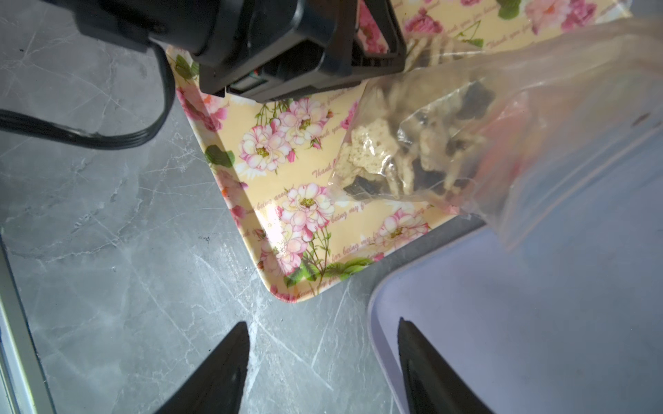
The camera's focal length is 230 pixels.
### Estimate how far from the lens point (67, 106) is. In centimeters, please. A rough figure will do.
20 cm

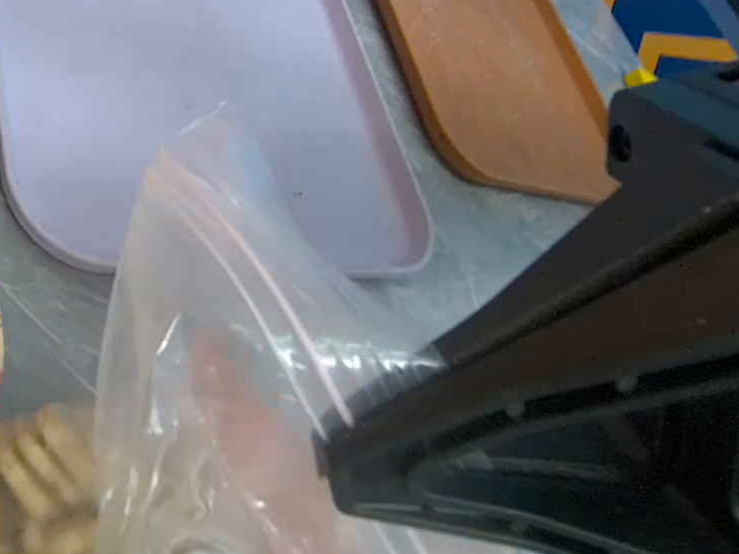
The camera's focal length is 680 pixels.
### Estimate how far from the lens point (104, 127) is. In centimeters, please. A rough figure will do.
25 cm

